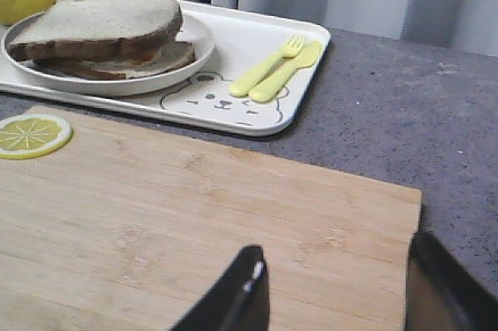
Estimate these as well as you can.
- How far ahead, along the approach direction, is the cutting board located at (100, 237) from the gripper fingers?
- approx. 0.205 m
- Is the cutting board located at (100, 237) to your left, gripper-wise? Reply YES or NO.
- YES
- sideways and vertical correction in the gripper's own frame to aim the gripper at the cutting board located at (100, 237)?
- left by 0.148 m; down by 0.116 m
